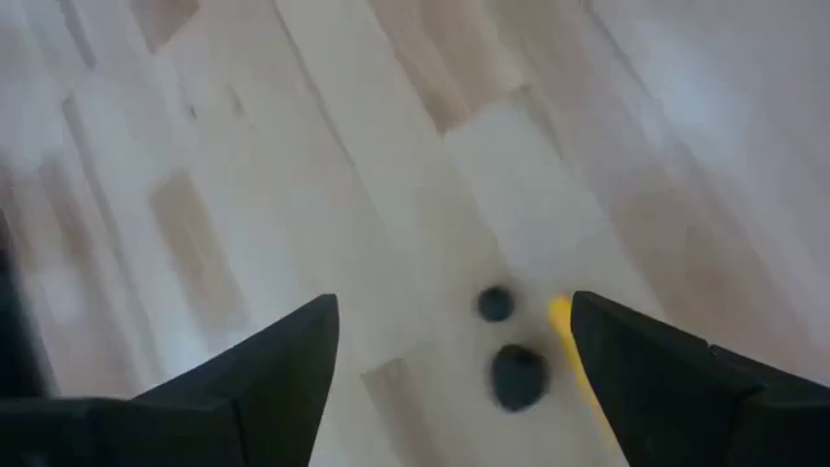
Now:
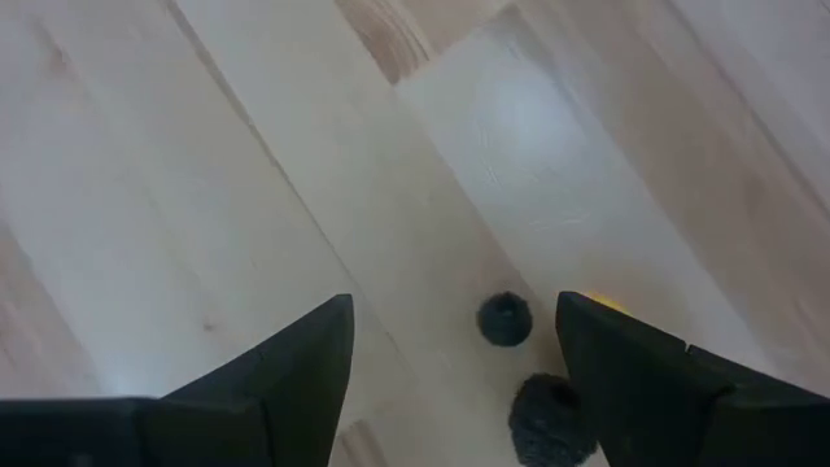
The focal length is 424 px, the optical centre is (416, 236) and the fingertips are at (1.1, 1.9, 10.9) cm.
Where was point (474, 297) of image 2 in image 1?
[474, 287]
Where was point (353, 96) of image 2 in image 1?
[414, 140]
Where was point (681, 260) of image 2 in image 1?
[627, 279]
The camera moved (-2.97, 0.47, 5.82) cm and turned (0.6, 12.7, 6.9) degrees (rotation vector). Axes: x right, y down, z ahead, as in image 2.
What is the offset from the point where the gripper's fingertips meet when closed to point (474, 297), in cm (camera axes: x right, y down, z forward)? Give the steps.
In image 1: (474, 287)
Lens distortion: small
Corrected for the turn = (474, 287) rotated by (-0.6, -12.7, -6.9) degrees = (386, 289)
Shift in x = 386 - 474 = -88 px
Pixels from centre = 386 - 416 = -30 px
Depth = (focal length · move right - pixels from centre · move ahead) / shift = (424 · (-2.97) - (-30) · 5.82) / (-88) = (-1259.28 - (-174.6)) / (-88) = -1084.68 / (-88) = 12.3 cm
Right of the camera = (x - centre x) · depth / focal length = (474 - 416) · 12.3 / 424 = 1.7 cm
Down from the camera = (y - centre y) · depth / focal length = (297 - 236) · 12.3 / 424 = 1.8 cm
Offset = (right, down, depth) - fingertips = (1.7, 1.8, 12.3) - (1.1, 1.9, 10.9) = (0.6, -0.1, 1.4) cm
Between the fingers? maybe
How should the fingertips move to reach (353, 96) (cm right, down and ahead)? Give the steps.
In image 1: (414, 140)
Lens distortion: small
Corrected for the turn = (414, 140) rotated by (-0.6, -12.7, -6.9) degrees = (307, 149)
Shift in y = 149 - 96 = 53 px
Pixels from centre = 149 - 236 = -87 px
Depth = (focal length · move down - pixels from centre · move ahead) / shift = (424 · 0.47 - (-87) · 5.82) / 53 = (199.28 - (-506.34)) / 53 = 705.62 / 53 = 13.3 cm
Right of the camera = (x - centre x) · depth / focal length = (353 - 416) · 13.3 / 424 = -2.0 cm
Down from the camera = (y - centre y) · depth / focal length = (96 - 236) · 13.3 / 424 = -4.4 cm
Offset = (right, down, depth) - fingertips = (-2.0, -4.4, 13.3) - (1.1, 1.9, 10.9) = (-3.1, -6.3, 2.4) cm
Between the fingers? no
